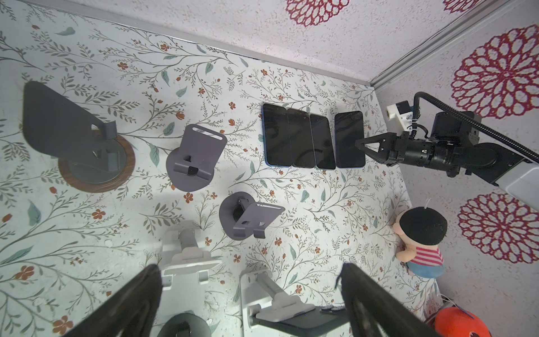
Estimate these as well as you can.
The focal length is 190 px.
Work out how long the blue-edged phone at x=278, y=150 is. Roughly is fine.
It's 14 cm long.
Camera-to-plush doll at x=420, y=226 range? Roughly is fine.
Its depth is about 50 cm.
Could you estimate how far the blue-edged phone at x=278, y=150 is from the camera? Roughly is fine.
Around 44 cm.
